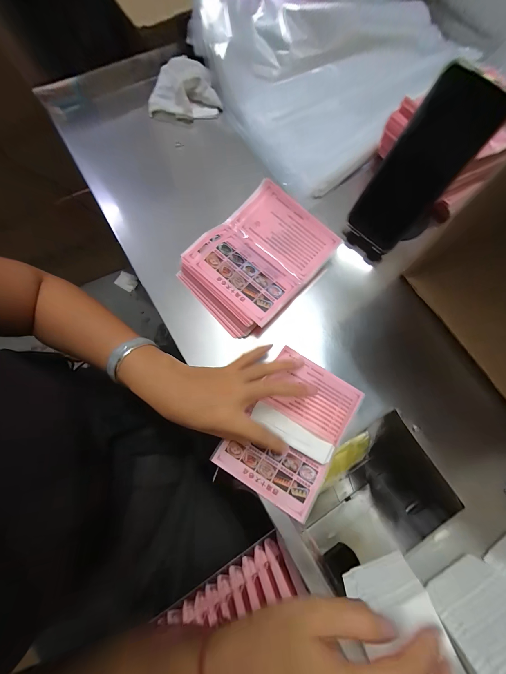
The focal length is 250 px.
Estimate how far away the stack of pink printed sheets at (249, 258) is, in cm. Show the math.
Edges: (205, 308), (305, 209)
Real size ≈ 18.6 cm
Apparent size = √((305 − 205)² + (308 − 209)²) = 141 px
Depth = focal length × real size ÷ apparent size = 250 × 18.6 ÷ 141 = 33.0 cm
